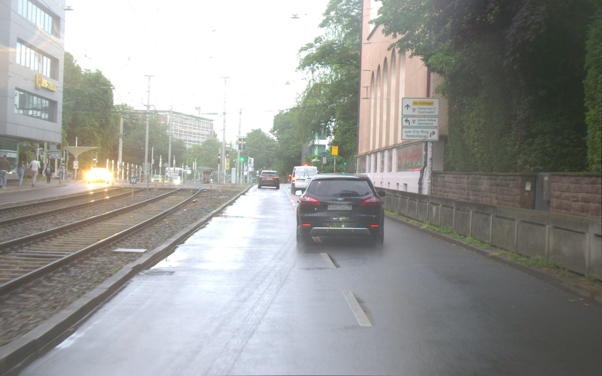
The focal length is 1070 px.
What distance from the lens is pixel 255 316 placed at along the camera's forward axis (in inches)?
442

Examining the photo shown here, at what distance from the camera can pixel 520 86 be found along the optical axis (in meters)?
30.6

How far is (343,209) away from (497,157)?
514 inches

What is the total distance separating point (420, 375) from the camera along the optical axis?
26.7 feet

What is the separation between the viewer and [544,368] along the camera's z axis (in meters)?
8.45

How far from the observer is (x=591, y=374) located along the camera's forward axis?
26.9 ft

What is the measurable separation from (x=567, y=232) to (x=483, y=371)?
311 inches

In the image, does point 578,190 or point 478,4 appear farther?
point 478,4

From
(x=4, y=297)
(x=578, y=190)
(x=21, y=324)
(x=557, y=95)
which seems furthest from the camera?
(x=557, y=95)

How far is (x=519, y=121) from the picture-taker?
30.6m

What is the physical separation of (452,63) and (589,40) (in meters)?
9.95

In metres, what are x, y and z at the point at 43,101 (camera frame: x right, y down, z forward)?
(-17.06, -5.51, 71.57)

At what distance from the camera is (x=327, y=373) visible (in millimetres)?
7881

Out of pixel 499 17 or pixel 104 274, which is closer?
pixel 104 274

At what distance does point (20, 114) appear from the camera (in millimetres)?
64254

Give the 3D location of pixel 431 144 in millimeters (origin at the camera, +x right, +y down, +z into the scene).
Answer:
(5561, -1635, 44903)

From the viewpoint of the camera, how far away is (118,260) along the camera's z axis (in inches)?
655

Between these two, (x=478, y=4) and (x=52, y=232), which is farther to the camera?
(x=478, y=4)

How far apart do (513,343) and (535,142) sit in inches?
772

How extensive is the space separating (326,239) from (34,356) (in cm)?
1504

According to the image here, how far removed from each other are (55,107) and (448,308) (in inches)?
2606

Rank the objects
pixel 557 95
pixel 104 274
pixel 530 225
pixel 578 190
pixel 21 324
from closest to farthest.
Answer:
1. pixel 21 324
2. pixel 104 274
3. pixel 530 225
4. pixel 578 190
5. pixel 557 95

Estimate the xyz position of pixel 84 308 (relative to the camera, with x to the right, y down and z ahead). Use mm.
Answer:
(-2147, 1232, 10747)
